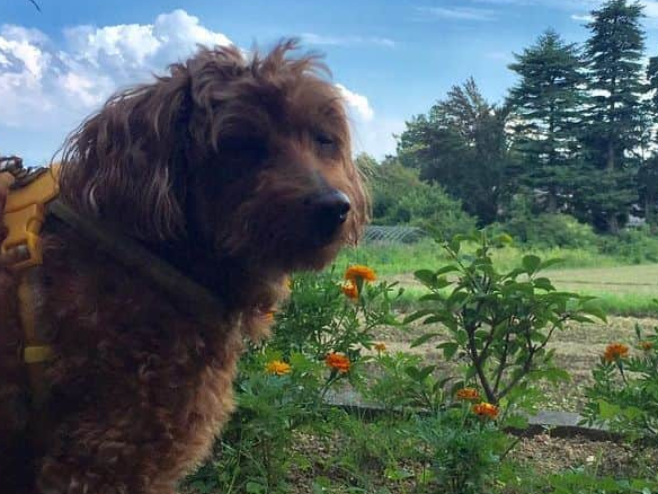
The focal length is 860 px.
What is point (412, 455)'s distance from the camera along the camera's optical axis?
3.36 m

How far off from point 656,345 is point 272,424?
1.55 metres

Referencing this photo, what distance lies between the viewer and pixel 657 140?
3220cm

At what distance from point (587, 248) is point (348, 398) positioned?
22.9m

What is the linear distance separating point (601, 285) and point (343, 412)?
1122cm

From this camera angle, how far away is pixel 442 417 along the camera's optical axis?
304 cm

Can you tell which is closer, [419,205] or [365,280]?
[365,280]

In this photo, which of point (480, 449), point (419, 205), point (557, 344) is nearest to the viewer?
point (480, 449)

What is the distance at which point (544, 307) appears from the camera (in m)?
3.42

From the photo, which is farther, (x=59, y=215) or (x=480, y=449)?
(x=480, y=449)

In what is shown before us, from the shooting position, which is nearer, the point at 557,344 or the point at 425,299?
the point at 425,299

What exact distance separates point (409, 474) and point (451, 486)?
0.47 m

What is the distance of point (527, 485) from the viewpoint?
299 centimetres

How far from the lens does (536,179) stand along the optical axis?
3149 centimetres

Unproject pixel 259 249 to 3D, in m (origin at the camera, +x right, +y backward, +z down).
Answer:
(-0.16, -2.03, 0.01)

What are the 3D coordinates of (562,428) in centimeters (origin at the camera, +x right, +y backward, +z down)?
(113, -405, 88)

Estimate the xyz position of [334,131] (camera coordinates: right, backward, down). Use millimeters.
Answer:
(17, -2284, -304)

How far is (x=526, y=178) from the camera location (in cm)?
3169

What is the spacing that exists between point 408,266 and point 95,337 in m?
8.05

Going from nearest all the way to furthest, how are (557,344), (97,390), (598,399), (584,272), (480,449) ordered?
(97,390)
(480,449)
(598,399)
(557,344)
(584,272)

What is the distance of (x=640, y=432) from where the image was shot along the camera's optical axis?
3278 millimetres

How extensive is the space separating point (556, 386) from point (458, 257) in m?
1.64

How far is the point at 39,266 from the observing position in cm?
195
